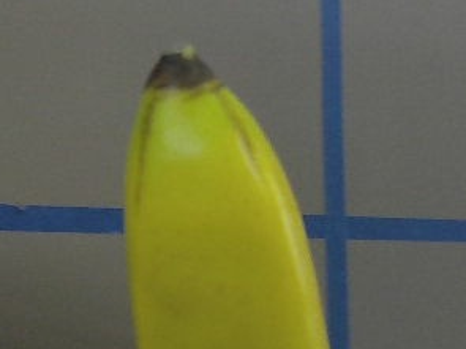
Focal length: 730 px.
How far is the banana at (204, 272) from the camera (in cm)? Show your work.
Actual size: about 3.4 cm
Opposite edges: (129, 284), (310, 256)
Size in pixels = sqrt((310 - 129)^2 + (284 - 256)^2) = 183 px
Distance from the camera = focal length * actual size / size in pixels = 730 * 3.4 / 183 = 13.6 cm
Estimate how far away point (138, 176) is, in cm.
13.9
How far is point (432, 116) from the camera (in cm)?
34.4
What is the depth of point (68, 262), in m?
0.29
